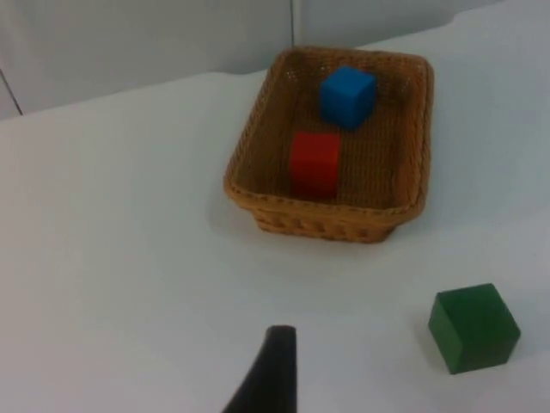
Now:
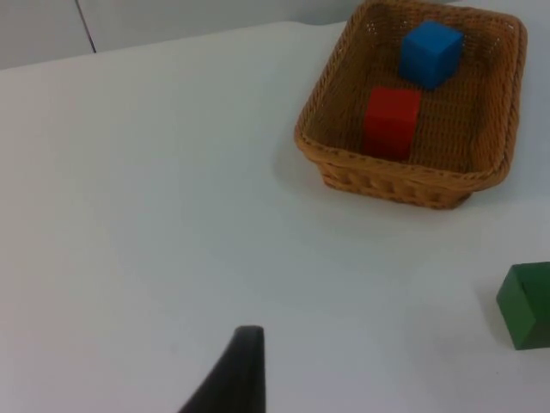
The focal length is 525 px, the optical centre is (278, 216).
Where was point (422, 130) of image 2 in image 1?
[346, 169]
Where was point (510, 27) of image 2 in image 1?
[418, 66]
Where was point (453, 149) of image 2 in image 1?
[376, 185]
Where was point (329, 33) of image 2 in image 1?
[251, 83]
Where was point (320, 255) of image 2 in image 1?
[259, 300]
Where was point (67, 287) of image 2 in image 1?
[0, 361]
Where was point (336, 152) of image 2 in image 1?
[265, 198]
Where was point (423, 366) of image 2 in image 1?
[365, 401]
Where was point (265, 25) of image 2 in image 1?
[190, 77]
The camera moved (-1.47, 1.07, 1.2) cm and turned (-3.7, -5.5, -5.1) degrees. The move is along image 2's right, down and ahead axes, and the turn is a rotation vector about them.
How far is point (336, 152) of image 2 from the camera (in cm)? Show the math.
Same point in image 1: (265, 198)
Lens distortion: small
With the camera's turn undone = (265, 198) rotated by (3.7, 5.5, 5.1) degrees = (319, 165)
Shift in x = 319 − 336 = -17 px
Pixels from centre = 319 − 278 = 41 px
Depth = (focal length × move right − pixels from centre × move ahead) / shift = (525 × (-1.47) − 41 × 1.2) / (-17) = (-771.75 − 49.2) / (-17) = -820.95 / (-17) = 48.3 cm
